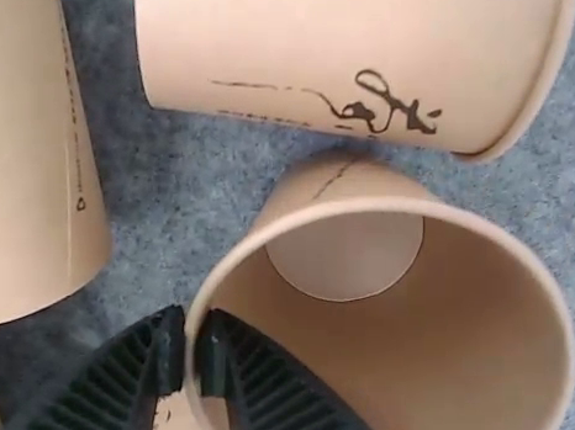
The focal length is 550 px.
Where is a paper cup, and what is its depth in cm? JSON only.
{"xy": [418, 43], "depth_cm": 11.5}
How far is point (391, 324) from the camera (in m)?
0.179
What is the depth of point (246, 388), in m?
0.102
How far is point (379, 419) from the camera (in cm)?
15.1
